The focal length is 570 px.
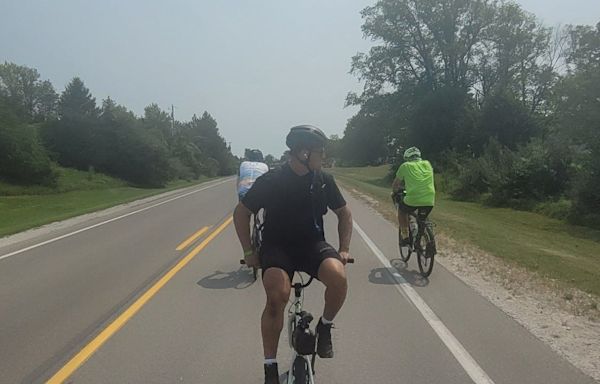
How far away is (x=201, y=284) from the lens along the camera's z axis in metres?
8.47

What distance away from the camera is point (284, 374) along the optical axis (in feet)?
15.7

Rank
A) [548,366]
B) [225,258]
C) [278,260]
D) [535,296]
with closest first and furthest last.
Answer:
[278,260]
[548,366]
[535,296]
[225,258]

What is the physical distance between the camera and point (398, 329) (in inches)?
240

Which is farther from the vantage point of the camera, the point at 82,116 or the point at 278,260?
the point at 82,116

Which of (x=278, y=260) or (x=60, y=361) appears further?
(x=60, y=361)

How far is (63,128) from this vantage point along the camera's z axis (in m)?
57.8

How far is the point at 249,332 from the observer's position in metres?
6.03

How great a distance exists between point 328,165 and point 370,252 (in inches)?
248

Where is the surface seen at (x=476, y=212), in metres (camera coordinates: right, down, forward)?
(8.34, 0.97, 26.80)

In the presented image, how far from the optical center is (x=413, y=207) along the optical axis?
31.4ft

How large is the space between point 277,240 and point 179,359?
1.71 m

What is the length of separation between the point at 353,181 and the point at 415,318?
1945 inches

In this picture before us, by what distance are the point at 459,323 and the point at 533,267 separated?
4999mm

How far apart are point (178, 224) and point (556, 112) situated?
866 inches

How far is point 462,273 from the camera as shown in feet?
30.8

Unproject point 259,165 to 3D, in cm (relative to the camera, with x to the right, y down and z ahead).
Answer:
(-71, -46, 992)

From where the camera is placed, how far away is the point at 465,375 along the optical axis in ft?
15.6

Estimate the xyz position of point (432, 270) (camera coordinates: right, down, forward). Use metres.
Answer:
(2.20, 1.30, 9.43)

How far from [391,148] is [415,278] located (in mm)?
67757

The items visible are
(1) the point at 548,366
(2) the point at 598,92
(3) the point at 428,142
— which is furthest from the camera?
(3) the point at 428,142

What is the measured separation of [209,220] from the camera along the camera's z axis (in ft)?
58.9

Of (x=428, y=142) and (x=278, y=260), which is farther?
(x=428, y=142)
